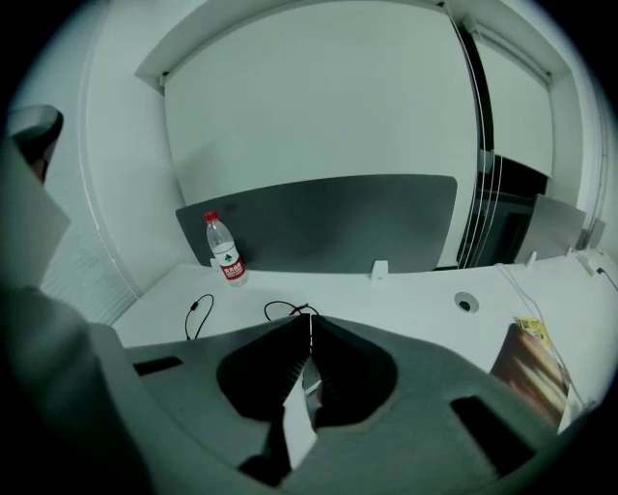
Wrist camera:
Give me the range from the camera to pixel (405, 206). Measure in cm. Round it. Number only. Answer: 25
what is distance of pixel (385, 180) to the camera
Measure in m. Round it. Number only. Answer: 0.24
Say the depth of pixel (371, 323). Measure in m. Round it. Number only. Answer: 0.26
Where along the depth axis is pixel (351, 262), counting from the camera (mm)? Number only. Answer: 351
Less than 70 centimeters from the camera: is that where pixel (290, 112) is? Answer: yes
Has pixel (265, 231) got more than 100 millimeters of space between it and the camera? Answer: yes
